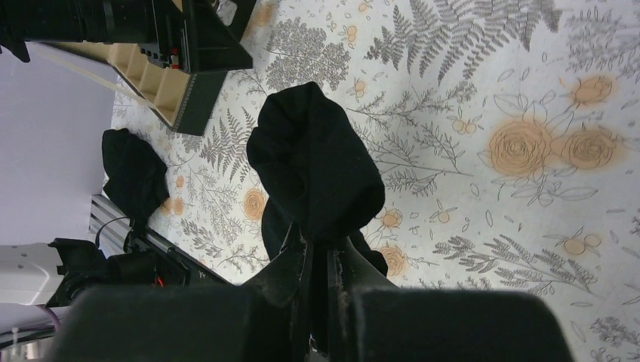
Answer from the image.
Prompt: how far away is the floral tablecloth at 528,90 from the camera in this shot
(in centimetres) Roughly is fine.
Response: Seen from the camera, the floral tablecloth at 528,90 lies at a depth of 24 centimetres.

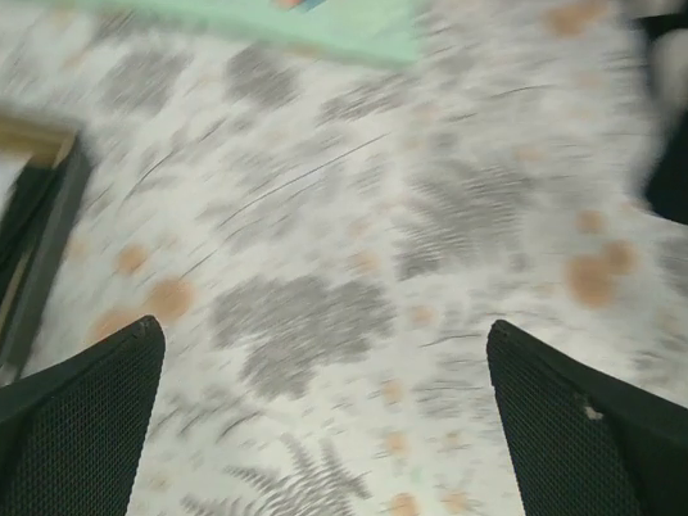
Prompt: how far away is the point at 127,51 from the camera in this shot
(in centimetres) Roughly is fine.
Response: Seen from the camera, the point at 127,51 lies at a depth of 42 centimetres.

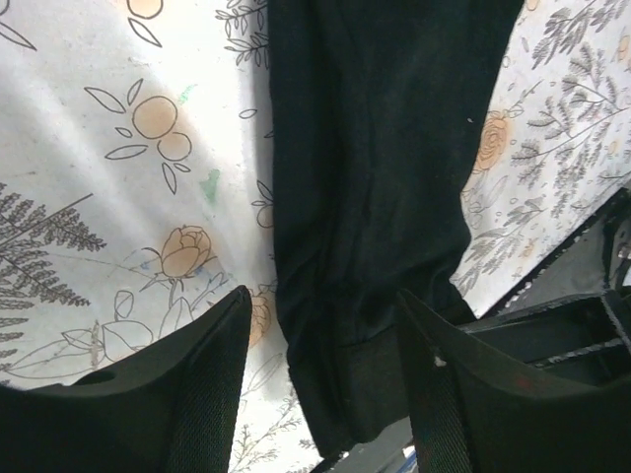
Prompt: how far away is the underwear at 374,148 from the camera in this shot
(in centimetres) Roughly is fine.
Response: Seen from the camera, the underwear at 374,148 lies at a depth of 16 centimetres.

